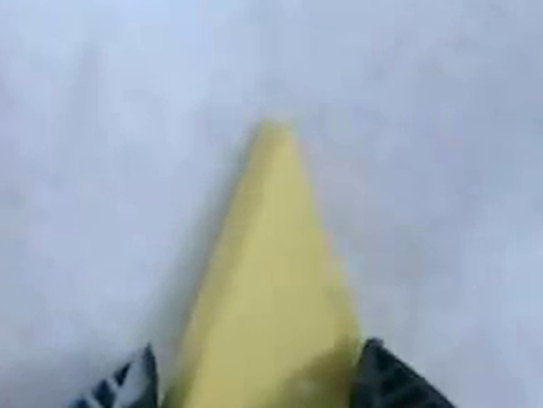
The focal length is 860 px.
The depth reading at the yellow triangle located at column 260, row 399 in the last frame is 11.7 cm.
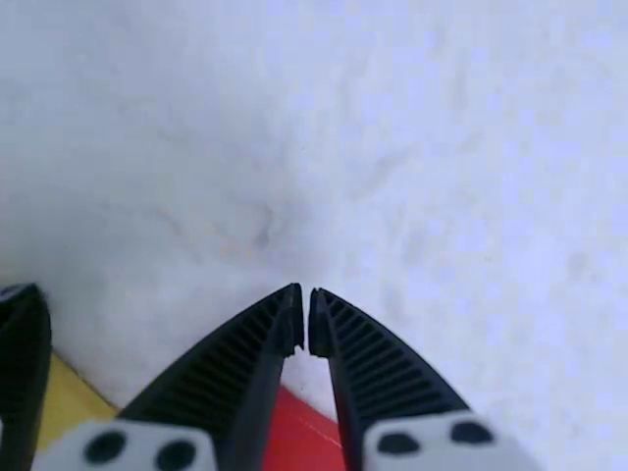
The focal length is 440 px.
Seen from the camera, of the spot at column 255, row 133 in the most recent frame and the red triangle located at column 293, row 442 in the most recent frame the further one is the red triangle located at column 293, row 442 in the most recent frame.
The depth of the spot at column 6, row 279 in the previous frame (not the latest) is 11.4 cm.
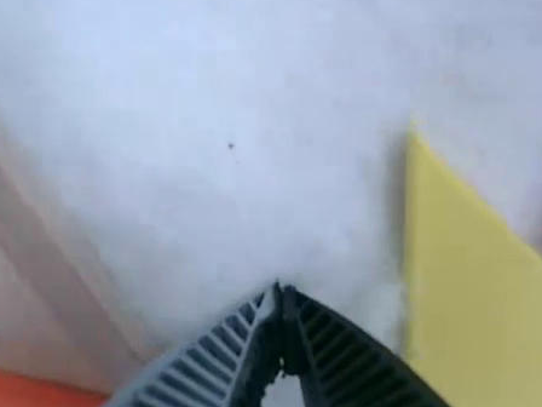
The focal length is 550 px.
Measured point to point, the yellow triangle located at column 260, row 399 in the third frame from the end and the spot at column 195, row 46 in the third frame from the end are 4.8 cm apart.
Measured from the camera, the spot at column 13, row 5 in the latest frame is 10.2 cm away.
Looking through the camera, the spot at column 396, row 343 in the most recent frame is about 11.9 cm away.
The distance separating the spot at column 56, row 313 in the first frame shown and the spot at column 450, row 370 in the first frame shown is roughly 5.8 cm.
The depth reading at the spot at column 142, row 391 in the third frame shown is 9.1 cm.
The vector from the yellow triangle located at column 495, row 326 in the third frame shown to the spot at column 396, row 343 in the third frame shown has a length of 2.2 cm.
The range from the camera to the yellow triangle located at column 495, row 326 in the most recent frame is 11.6 cm.
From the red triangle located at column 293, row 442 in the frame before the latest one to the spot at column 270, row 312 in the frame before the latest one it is 5.4 cm.
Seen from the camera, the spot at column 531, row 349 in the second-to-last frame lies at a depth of 13.6 cm.
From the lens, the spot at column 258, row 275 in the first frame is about 11.4 cm away.
